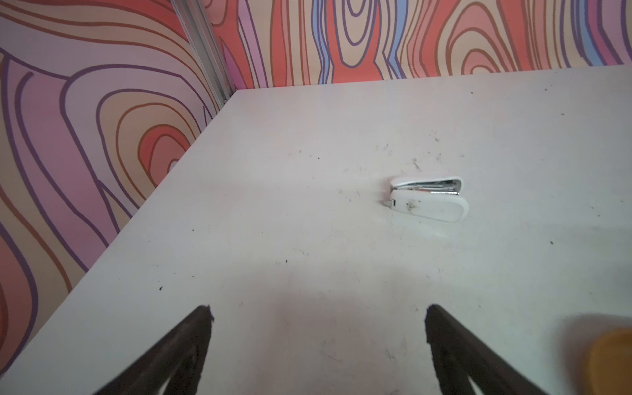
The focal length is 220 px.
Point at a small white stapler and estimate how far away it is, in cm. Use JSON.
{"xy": [429, 198], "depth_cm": 18.0}
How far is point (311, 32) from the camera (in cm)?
38.3
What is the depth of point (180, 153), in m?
0.38
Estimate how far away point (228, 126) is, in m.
0.35
